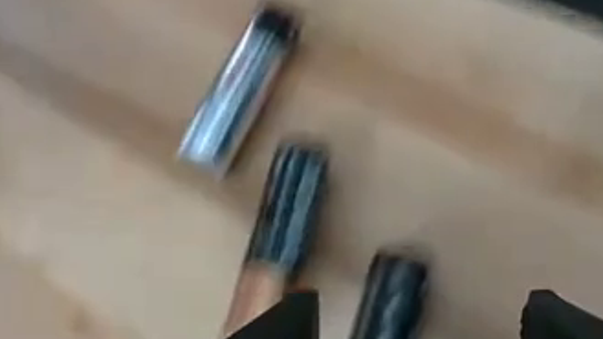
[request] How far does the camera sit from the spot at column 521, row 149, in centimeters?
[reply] Depth: 13.3 cm.
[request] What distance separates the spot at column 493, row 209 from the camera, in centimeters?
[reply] It's roughly 12.8 cm from the lens.
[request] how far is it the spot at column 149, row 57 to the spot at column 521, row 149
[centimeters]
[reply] It comes to 10.6 cm.
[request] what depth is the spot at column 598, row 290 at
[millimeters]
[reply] 114 mm or so.
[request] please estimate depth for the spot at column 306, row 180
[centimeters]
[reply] 13.7 cm, roughly.
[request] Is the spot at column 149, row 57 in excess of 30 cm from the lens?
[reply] No
